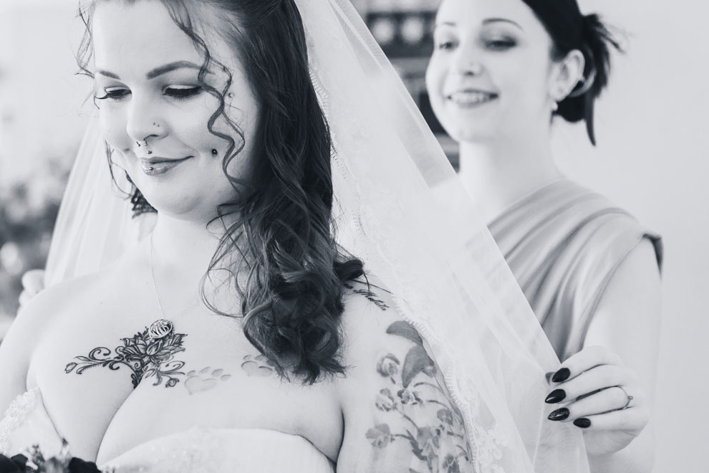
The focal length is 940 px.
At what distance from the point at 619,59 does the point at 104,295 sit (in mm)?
1103

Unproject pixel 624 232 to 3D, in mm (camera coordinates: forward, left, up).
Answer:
(1416, -388, 3)

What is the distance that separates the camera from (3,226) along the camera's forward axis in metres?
3.81

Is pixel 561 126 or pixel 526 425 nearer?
pixel 526 425

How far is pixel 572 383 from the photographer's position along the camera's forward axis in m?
1.12

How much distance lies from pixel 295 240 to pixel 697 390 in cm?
107

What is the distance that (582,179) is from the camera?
1783mm

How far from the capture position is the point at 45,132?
576cm

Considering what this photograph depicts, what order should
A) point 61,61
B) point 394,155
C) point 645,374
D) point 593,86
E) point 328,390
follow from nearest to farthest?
point 328,390 < point 394,155 < point 645,374 < point 593,86 < point 61,61

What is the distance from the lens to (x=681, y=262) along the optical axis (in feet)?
5.76

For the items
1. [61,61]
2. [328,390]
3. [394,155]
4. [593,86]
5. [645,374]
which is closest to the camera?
[328,390]

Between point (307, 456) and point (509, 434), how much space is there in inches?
10.9

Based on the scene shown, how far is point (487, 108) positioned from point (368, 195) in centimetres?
48

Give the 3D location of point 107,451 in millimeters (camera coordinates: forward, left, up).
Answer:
(916, 248, -216)

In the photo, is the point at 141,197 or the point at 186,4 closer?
the point at 186,4

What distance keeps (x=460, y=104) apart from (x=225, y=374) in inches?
28.7

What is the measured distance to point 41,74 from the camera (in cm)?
582

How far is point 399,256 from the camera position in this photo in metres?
1.08

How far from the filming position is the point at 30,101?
586cm

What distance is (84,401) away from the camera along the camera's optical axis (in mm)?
950

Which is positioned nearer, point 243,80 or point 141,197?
point 243,80

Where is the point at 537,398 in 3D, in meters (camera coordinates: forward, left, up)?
(1.14, -0.22, -0.19)

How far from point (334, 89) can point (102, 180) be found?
1.39 feet
